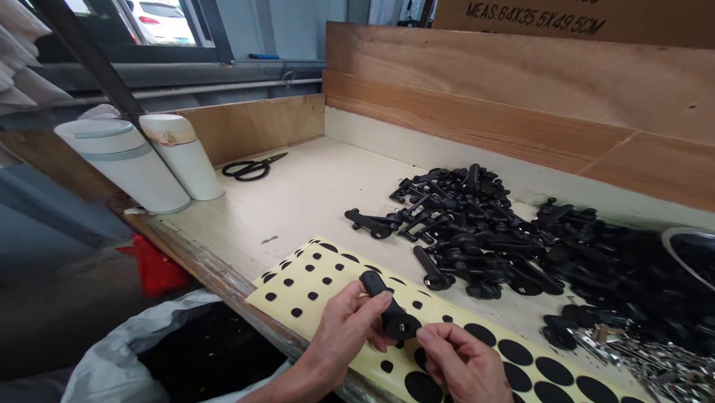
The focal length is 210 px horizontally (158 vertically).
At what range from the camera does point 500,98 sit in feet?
1.464

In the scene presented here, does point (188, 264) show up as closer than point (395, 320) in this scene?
No

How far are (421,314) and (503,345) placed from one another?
107 millimetres

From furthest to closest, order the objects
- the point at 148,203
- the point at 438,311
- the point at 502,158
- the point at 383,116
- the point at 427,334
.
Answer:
the point at 383,116
the point at 502,158
the point at 148,203
the point at 438,311
the point at 427,334

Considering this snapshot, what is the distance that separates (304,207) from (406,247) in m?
0.230

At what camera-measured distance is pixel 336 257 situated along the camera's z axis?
0.330 m

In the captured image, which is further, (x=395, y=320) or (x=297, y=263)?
(x=297, y=263)

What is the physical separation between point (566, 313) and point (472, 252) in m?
0.176

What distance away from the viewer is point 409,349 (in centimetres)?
23.4

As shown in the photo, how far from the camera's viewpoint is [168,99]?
1.648 ft

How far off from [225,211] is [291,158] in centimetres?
27.6

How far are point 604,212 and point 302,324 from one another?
2.216ft

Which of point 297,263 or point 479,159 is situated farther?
point 479,159

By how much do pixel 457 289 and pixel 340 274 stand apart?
182 mm

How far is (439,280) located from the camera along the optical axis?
0.296 metres

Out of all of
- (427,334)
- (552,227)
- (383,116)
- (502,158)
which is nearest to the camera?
(427,334)

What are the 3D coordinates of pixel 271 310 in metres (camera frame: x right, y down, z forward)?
(-0.106, 0.179, 0.251)

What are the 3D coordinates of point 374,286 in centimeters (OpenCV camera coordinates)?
(2.0, 13.6, 24.5)

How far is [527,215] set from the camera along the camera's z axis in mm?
493

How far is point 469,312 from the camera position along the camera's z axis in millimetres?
283

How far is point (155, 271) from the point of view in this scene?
55.3 cm

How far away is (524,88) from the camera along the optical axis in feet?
1.369

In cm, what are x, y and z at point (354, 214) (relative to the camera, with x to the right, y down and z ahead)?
(-0.7, 3.2, 39.4)
